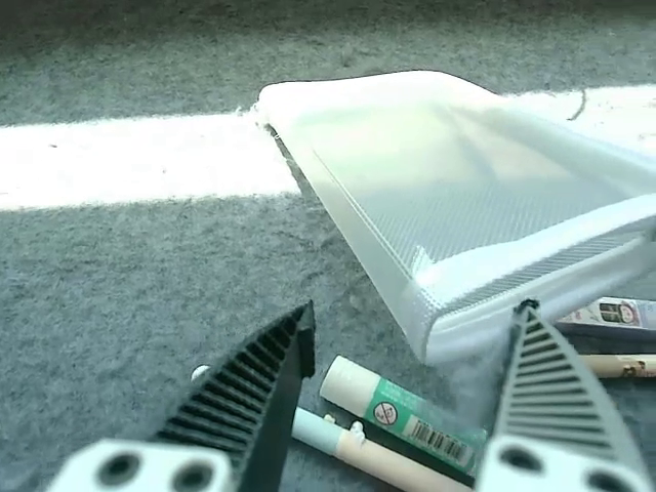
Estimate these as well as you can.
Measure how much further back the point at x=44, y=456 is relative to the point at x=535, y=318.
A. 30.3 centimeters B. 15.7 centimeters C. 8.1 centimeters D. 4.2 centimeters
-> C. 8.1 centimeters
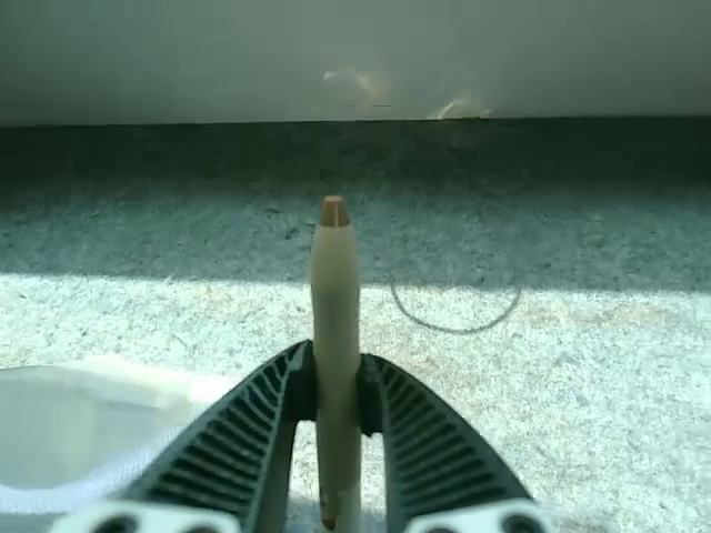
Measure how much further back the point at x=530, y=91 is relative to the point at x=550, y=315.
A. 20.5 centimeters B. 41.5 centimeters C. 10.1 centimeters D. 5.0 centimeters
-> C. 10.1 centimeters
